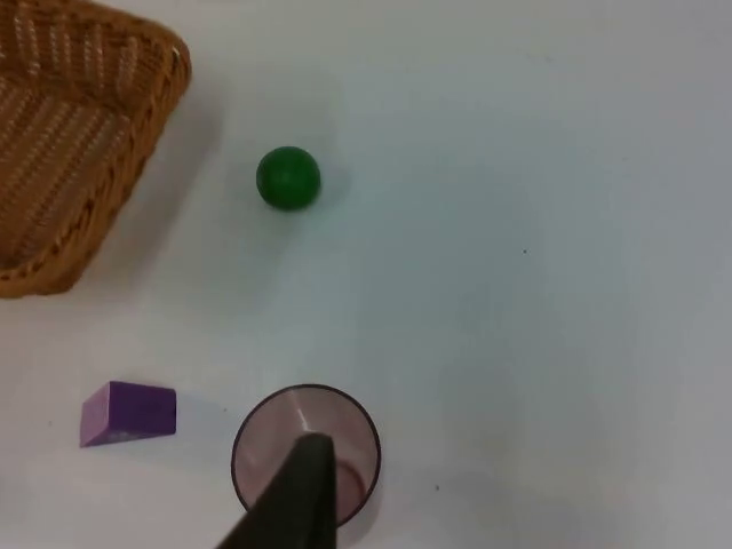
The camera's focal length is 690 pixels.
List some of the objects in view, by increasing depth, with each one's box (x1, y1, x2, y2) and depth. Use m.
clear pink cup: [231, 384, 381, 526], 0.347 m
purple block: [80, 381, 176, 447], 0.408 m
green ball: [256, 146, 320, 210], 0.471 m
brown wicker basket: [0, 0, 191, 297], 0.519 m

